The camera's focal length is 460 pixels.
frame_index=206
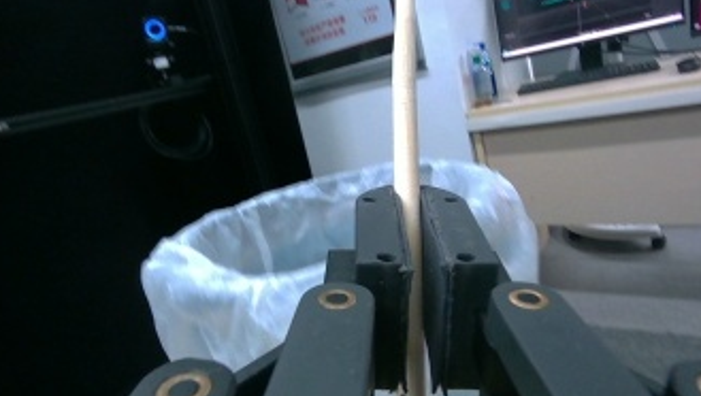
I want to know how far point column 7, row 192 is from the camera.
1.22 meters.
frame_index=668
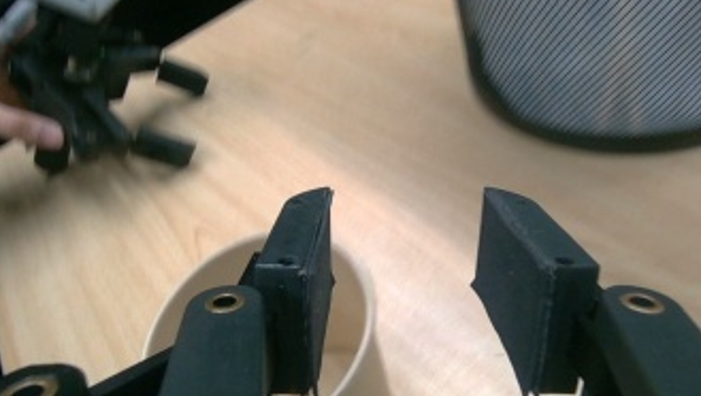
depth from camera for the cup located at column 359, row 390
0.13 meters.
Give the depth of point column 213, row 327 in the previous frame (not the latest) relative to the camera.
0.24 meters.
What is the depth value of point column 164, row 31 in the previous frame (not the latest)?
1.52 meters.
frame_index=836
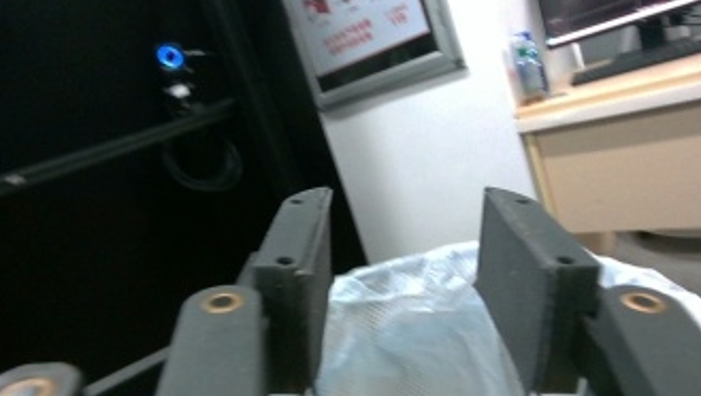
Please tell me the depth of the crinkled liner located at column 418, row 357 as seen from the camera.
0.28 meters.
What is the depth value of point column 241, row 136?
1.58 meters.
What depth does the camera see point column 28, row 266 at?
1.14 meters.
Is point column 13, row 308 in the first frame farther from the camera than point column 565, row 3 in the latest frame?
No.
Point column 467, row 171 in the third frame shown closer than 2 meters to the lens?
Yes.
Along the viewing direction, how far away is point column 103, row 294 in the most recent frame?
1.26 meters.
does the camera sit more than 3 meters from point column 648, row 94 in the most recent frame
No.
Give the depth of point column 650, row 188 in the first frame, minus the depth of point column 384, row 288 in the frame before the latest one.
1.06 meters.
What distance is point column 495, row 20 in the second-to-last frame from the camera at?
0.24 meters.
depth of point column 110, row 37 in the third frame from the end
1.41 meters.
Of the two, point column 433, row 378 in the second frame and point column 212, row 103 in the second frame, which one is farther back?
Point column 212, row 103 in the second frame.
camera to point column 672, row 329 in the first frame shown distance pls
1.34 meters.
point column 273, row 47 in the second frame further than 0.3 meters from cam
Yes.
